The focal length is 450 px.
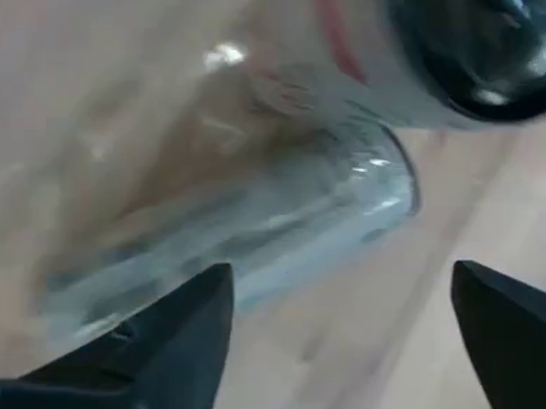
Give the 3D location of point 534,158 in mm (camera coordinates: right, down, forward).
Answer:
(165, -29, 274)

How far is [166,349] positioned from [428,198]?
0.721 feet

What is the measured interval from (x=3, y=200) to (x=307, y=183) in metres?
0.13

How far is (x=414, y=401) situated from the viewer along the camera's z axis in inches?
11.14

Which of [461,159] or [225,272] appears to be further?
[461,159]

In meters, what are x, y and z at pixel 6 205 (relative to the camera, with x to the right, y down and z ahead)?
(-0.115, 0.001, 0.208)

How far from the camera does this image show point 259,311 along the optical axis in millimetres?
246

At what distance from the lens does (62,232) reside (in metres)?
0.21

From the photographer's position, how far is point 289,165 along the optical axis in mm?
209

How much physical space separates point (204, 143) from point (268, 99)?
3.7 cm

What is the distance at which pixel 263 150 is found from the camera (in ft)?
0.76

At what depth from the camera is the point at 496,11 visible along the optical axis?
0.10 m

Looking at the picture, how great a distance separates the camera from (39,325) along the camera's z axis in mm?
220

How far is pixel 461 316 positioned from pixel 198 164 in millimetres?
154

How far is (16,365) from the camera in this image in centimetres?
22.0

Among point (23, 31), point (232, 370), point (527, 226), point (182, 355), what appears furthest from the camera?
point (527, 226)

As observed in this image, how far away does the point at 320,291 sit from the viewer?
25.3cm

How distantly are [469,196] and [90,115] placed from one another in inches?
8.31

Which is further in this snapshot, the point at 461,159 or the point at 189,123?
the point at 461,159

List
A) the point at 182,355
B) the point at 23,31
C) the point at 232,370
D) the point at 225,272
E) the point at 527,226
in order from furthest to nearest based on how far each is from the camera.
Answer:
the point at 527,226, the point at 232,370, the point at 23,31, the point at 225,272, the point at 182,355

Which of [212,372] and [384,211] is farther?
[384,211]

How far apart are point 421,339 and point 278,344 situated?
9.2cm

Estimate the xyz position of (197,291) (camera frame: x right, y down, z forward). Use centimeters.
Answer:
(-1.4, 1.7, 9.0)
